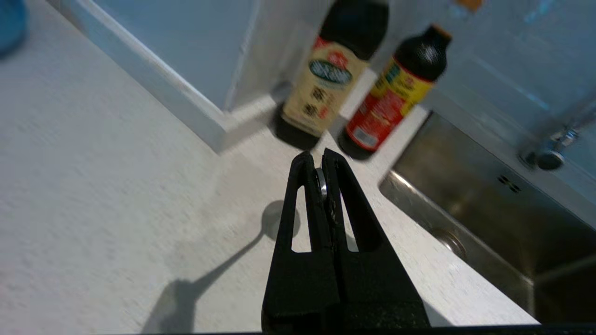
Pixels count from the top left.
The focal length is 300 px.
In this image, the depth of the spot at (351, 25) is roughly 30.3 centimetres.
